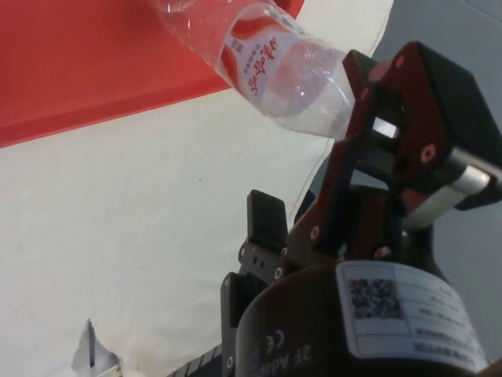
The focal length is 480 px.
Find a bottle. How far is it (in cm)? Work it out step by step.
Position in the image: (288, 72)
Edge pixels: (233, 87), (287, 14)
Size in pixels = sqrt((287 - 233)**2 + (87 - 14)**2) = 91 px
True size ~ 6.0 cm
Distance = focal length * true size / size in pixels = 480 * 6.0 / 91 = 31.6 cm
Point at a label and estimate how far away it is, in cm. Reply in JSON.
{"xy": [263, 33], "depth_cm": 30.3}
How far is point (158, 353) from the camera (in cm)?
93.3
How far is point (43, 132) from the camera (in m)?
0.395
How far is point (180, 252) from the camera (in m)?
0.719
